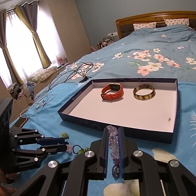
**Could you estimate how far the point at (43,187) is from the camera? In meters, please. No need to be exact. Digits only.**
0.04

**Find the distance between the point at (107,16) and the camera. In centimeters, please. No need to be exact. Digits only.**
217

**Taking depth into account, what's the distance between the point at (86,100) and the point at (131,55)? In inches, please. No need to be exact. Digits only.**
21

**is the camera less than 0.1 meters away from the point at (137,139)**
No

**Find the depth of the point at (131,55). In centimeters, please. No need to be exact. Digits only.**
74

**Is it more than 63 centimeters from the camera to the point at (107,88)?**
No

